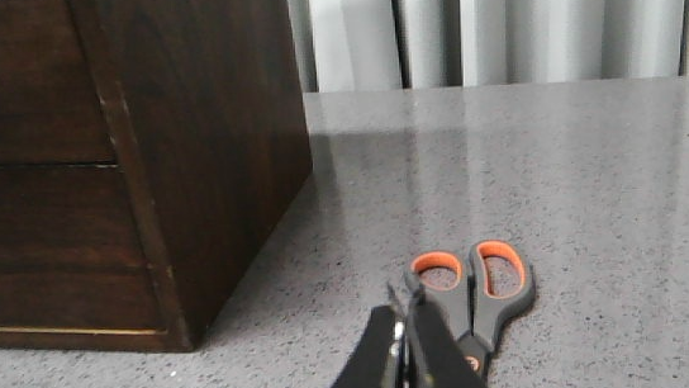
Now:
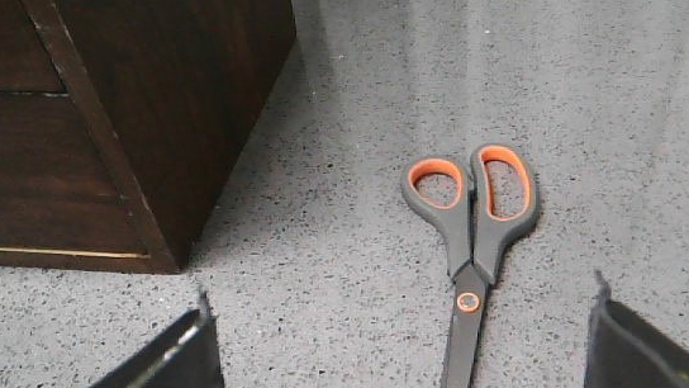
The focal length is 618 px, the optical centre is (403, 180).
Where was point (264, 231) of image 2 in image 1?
[274, 316]
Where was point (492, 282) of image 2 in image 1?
[491, 350]
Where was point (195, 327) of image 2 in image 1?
on the gripper
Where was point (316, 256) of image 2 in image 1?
[322, 335]
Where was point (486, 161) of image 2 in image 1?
[485, 256]
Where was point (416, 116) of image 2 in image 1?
[419, 224]
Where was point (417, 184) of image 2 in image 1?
[420, 274]
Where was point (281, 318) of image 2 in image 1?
[288, 387]
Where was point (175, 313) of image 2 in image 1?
[185, 385]
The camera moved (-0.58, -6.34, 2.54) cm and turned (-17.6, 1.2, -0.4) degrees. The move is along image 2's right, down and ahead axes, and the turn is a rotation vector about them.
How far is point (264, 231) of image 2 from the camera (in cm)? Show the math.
Same point in image 1: (274, 316)
Lens distortion: small
With the camera's turn undone = (274, 316) rotated by (17.6, -1.2, 0.4) degrees = (263, 123)
Disparity in y = 123 − 231 = -108 px
Pixels from centre = 123 − 180 = -57 px
Depth = (focal length × move down − pixels from centre × move ahead) ÷ disparity = (618 × (-6.34) − (-57) × 2.54) ÷ (-108) = (-3918.12 − (-144.78)) ÷ (-108) = -3773.34 ÷ (-108) = 34.9 cm
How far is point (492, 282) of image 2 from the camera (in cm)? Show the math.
Same point in image 1: (491, 350)
Lens distortion: small
With the camera's turn undone = (491, 350) rotated by (17.6, -1.2, 0.4) degrees = (474, 156)
Disparity in y = 156 − 282 = -126 px
Pixels from centre = 156 − 180 = -24 px
Depth = (focal length × move down − pixels from centre × move ahead) ÷ disparity = (618 × (-6.34) − (-24) × 2.54) ÷ (-126) = (-3918.12 − (-60.96)) ÷ (-126) = -3857.16 ÷ (-126) = 30.6 cm
